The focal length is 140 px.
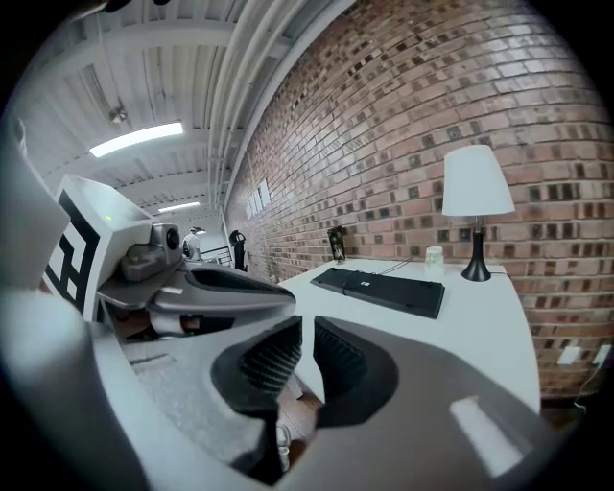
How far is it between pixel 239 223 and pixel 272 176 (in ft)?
7.55

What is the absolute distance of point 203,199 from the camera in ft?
11.86

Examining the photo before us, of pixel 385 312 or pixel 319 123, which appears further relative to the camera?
pixel 319 123

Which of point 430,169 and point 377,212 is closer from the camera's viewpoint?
point 430,169

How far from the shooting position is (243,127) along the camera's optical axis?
77.81 inches

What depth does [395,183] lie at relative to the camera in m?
0.54

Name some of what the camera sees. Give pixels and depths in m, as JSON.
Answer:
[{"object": "keyboard", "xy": [383, 288], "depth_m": 0.380}]

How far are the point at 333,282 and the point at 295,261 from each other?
937 mm

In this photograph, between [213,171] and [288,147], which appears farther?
[213,171]

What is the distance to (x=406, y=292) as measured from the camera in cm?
32.3

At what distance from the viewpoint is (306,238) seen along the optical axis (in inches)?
45.84

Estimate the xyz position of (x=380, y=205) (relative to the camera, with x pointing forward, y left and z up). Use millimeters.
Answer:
(625, -338, 177)

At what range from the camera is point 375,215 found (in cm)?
65.6

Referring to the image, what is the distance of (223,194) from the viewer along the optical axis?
3.74m

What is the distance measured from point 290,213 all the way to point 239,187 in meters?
2.00

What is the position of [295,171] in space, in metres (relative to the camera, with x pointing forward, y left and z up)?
(1.081, 0.105, 0.577)

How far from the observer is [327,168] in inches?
32.28

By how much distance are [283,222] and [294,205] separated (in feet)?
0.89
